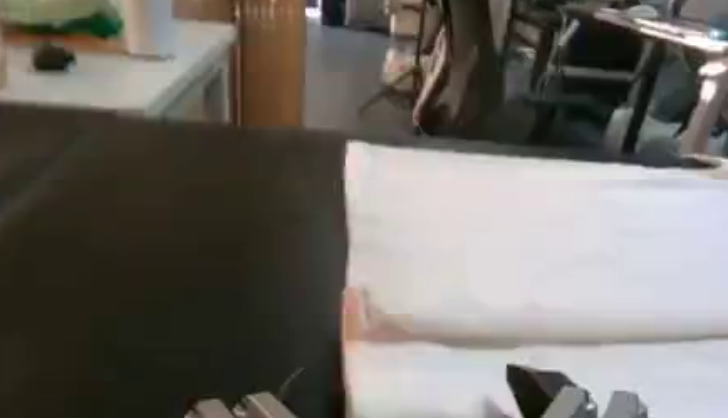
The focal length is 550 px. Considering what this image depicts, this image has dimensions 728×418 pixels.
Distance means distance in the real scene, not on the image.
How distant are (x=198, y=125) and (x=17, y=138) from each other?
15.0 centimetres

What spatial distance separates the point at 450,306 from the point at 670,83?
2.733 m

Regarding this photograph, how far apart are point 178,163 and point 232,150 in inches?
2.00

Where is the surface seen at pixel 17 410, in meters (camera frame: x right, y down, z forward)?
(-0.144, 0.084, 0.228)

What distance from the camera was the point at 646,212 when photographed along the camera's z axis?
424 millimetres

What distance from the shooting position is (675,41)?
157.2 centimetres

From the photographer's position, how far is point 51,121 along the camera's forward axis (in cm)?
52.5

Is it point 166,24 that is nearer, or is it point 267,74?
point 166,24

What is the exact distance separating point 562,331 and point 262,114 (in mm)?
2243

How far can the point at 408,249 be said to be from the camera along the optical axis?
358 mm

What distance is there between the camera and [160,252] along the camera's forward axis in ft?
1.122

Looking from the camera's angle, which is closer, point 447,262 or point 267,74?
point 447,262

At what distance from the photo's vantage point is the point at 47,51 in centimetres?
69.1

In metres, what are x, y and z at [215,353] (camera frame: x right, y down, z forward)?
(-0.072, 0.070, 0.265)

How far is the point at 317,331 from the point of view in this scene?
11.20 inches

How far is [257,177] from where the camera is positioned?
448 millimetres

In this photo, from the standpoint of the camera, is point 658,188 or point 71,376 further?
point 658,188

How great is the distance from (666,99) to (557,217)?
2.619 metres

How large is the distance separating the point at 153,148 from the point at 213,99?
67.9 centimetres

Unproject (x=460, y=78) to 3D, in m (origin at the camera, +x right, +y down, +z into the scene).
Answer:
(0.286, -0.384, 1.657)

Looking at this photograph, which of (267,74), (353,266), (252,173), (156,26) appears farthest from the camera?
(267,74)

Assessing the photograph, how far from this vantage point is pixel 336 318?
0.970 feet

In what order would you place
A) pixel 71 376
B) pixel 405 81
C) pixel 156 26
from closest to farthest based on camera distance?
1. pixel 71 376
2. pixel 156 26
3. pixel 405 81
